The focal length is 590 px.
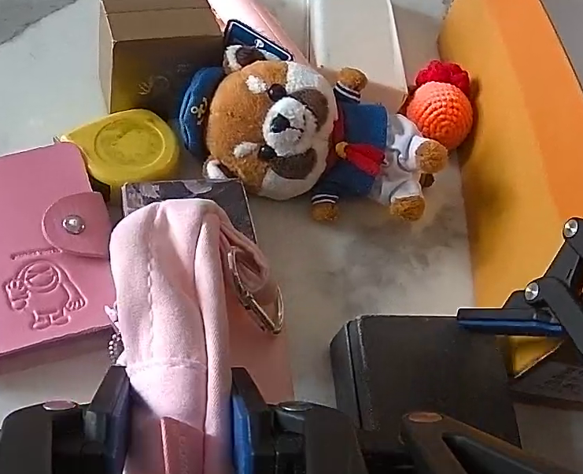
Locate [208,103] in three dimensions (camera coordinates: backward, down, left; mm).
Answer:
(-274, -64, 38)

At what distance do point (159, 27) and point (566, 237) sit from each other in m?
0.208

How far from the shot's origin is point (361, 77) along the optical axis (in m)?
0.282

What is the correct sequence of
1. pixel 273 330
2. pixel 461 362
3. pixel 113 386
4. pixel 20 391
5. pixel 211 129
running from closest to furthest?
pixel 113 386 → pixel 273 330 → pixel 20 391 → pixel 461 362 → pixel 211 129

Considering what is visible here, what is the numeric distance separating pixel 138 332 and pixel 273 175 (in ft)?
0.497

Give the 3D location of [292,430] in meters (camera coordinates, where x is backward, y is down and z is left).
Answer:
(-0.104, 0.035, -0.001)

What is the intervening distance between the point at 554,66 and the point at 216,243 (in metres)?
0.198

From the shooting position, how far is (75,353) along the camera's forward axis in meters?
0.228

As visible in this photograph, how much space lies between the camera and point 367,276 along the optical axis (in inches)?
11.47

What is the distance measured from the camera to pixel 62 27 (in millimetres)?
340

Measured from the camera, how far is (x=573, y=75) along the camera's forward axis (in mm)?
239

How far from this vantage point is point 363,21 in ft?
1.214

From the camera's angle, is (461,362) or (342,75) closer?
(461,362)

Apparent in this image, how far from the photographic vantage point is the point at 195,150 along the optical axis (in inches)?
11.15

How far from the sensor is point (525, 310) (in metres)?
0.215

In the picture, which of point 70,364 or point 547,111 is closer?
point 70,364

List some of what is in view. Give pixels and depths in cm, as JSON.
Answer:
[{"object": "yellow tin", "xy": [130, 145], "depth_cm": 27.2}, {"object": "plush raccoon", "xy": [298, 124], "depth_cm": 26.1}, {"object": "pink fabric pouch", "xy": [171, 298], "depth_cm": 13.6}, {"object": "open orange box", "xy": [534, 92], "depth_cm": 26.8}]

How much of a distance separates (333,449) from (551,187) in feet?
0.689
